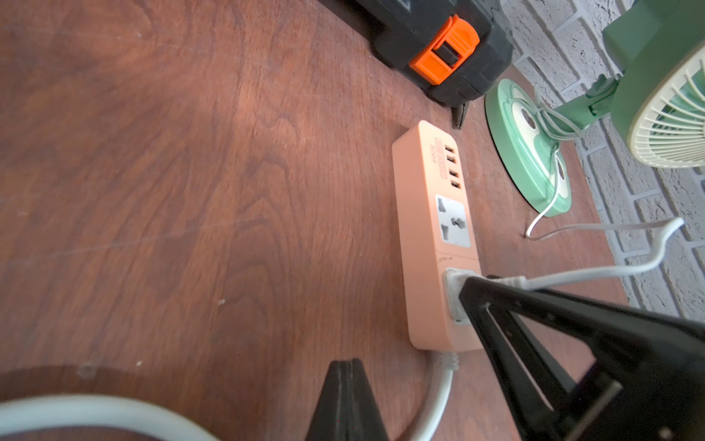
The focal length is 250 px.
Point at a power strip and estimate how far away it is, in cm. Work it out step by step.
Location: (437, 236)
Edges: (428, 122), (449, 351)
Apparent size = √((449 − 428)² + (351 − 122)²) = 230 px
Physical size ≈ 15.0 cm
Distance from the camera = focal length × physical size / apparent size = 250 × 15.0 / 230 = 16.3 cm
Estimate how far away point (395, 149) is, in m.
0.200
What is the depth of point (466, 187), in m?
0.255
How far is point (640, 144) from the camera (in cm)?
26.7
